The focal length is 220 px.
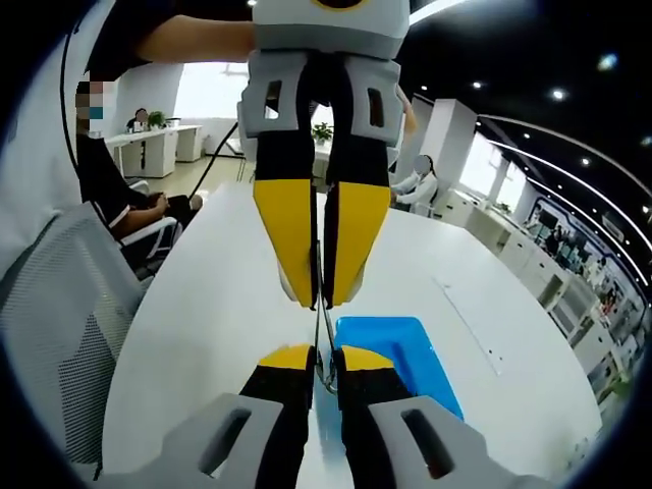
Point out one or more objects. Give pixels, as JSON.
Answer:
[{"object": "thin metal tweezers", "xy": [324, 337]}]

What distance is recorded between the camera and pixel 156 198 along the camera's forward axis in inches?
27.50

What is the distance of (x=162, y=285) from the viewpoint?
0.249 m

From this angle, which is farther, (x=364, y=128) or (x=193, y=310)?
(x=193, y=310)

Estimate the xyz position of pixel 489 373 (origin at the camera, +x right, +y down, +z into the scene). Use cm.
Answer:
(28.6, 22.1, 25.3)

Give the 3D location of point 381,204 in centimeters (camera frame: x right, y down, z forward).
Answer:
(2.0, -1.7, 7.7)

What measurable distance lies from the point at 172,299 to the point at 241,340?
0.122m

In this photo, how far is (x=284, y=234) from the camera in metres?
0.074

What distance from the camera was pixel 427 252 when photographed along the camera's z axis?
23.66 inches

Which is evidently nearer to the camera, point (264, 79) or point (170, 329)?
point (264, 79)

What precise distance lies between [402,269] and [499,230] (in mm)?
3111

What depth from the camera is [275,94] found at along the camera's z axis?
77 millimetres

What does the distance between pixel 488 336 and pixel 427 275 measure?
0.215 metres

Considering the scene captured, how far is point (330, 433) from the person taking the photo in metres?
0.160

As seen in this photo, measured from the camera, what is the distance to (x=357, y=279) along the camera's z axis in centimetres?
8.0

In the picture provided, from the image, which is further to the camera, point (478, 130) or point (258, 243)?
point (478, 130)

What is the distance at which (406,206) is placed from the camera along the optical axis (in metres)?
2.135

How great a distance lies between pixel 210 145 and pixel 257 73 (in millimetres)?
4896
